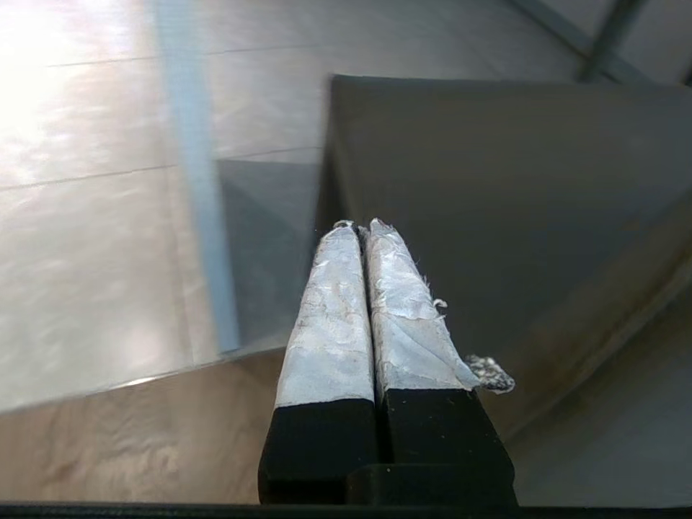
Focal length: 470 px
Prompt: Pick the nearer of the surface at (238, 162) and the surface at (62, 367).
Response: surface at (62, 367)

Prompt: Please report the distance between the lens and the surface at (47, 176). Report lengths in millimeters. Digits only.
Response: 1167

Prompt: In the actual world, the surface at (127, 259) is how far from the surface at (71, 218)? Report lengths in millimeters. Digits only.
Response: 205

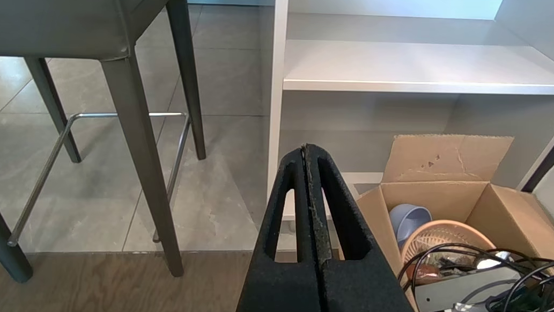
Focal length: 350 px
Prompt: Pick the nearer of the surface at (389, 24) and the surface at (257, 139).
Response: surface at (389, 24)

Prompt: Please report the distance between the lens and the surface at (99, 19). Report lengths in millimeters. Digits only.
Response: 439

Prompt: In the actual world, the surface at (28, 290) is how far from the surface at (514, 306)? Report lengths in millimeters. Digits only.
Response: 957

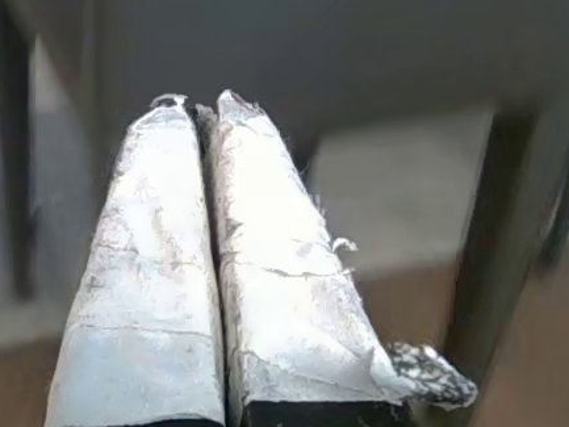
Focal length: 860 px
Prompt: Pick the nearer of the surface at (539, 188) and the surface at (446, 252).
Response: surface at (539, 188)

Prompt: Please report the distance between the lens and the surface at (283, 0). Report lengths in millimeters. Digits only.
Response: 493

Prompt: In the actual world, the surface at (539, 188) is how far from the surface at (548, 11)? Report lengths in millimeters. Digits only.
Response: 176

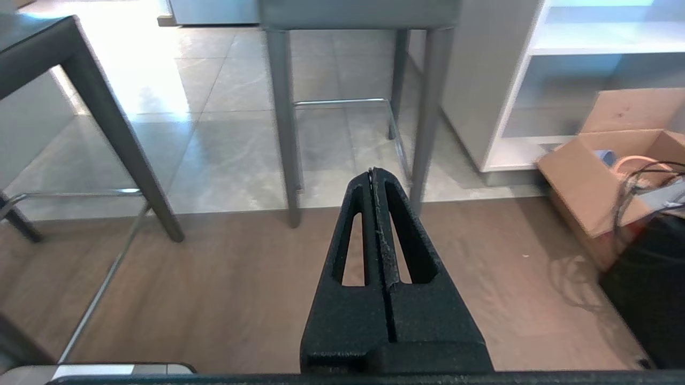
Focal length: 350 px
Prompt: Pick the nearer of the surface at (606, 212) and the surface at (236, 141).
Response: surface at (606, 212)

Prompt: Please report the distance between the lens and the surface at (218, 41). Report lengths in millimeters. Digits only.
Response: 2080

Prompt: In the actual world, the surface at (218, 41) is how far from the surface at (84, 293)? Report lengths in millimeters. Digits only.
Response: 1705

